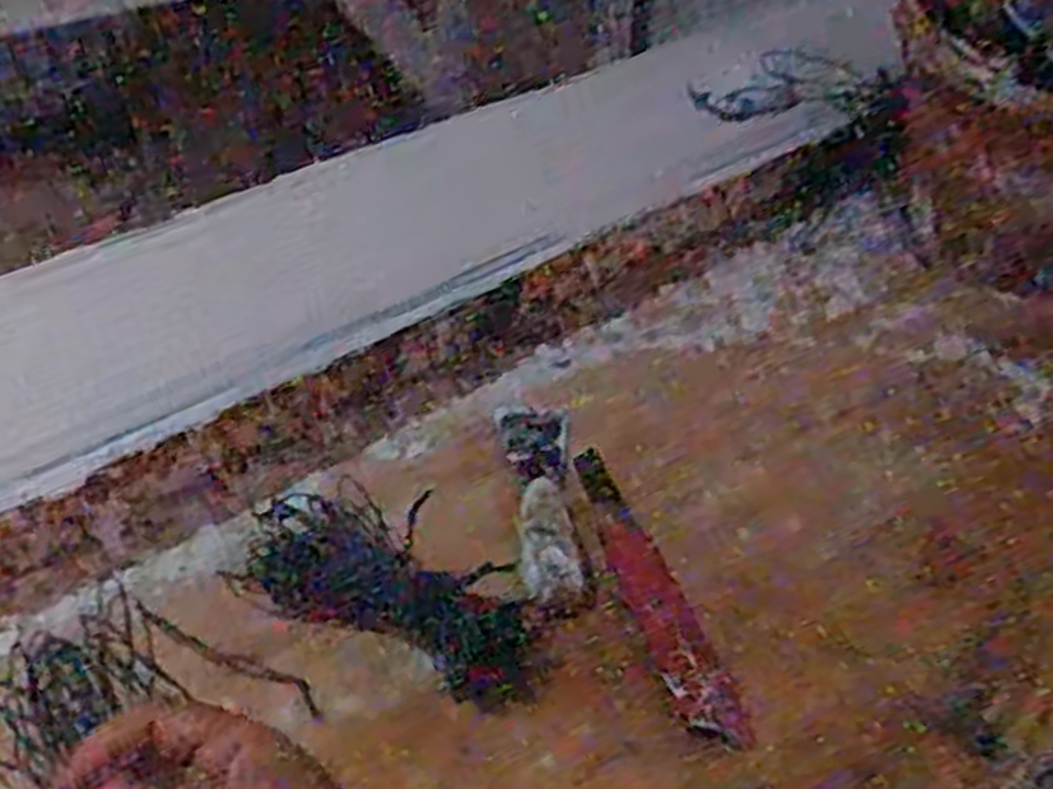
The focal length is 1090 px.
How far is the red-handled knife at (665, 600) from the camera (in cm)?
57.0
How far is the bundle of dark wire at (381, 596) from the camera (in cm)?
55.3
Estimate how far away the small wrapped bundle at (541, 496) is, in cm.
62.8
